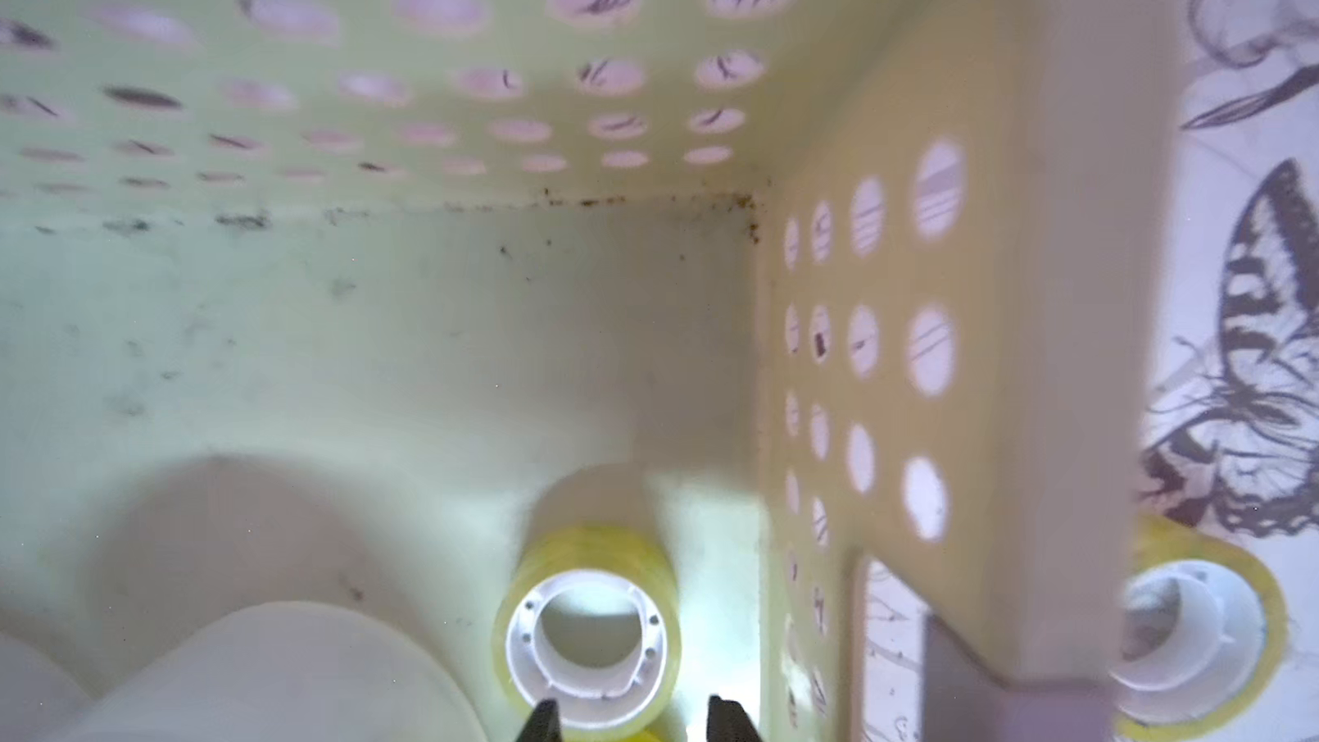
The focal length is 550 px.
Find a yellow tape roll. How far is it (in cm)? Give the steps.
Location: (600, 561)
Edges: (492, 633), (679, 633)
Apparent span = 679 - 492 = 187 px
True span ≈ 4.2 cm
Depth = focal length × true span / apparent span = 550 × 4.2 / 187 = 12.4 cm
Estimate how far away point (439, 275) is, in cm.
12.5
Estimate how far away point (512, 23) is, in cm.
5.9
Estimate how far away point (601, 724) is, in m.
0.129
